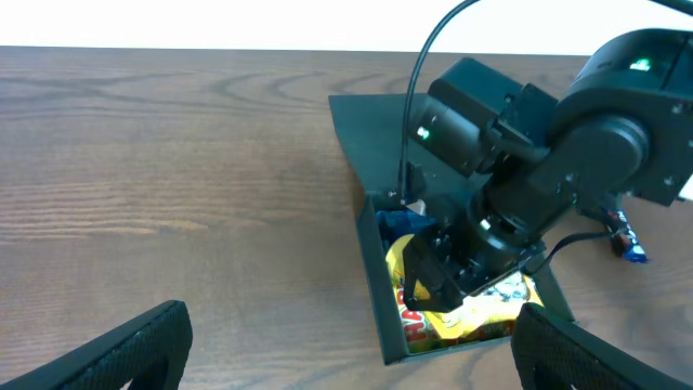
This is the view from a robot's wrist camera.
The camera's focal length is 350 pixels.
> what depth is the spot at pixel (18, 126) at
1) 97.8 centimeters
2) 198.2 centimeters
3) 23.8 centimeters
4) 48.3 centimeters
4)
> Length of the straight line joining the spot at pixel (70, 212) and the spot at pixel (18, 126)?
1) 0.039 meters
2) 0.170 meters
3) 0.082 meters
2)
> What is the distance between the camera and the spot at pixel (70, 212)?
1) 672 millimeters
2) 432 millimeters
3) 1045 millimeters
2)
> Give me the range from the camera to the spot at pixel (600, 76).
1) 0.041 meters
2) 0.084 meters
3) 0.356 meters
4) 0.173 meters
4)
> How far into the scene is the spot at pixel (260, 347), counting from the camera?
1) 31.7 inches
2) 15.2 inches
2)
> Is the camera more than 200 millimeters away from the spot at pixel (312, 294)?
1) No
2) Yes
2)
